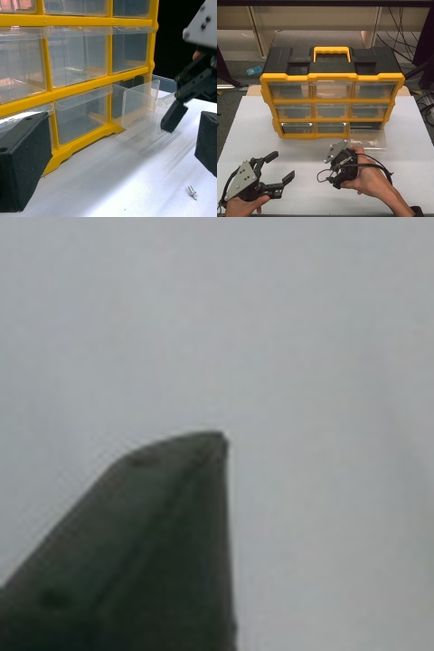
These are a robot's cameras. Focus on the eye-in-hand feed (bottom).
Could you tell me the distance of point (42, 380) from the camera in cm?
19.0

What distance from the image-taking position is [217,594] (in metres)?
0.096

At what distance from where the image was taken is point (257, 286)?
189mm

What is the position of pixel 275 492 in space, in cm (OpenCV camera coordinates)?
(1.1, 1.1, 18.1)

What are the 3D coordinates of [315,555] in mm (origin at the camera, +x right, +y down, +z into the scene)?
(18, 22, 177)

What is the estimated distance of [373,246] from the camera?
0.617ft

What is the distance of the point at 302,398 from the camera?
0.184 m

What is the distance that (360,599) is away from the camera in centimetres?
17.5

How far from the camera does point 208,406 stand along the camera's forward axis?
0.609 feet

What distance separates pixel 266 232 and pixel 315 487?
0.051 meters

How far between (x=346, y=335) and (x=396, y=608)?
0.052m

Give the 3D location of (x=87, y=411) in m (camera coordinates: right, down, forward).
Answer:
(-0.022, -0.004, 0.188)

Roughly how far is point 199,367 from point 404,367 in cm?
3.9

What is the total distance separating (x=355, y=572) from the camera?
17.6 centimetres

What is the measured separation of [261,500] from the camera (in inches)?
7.12
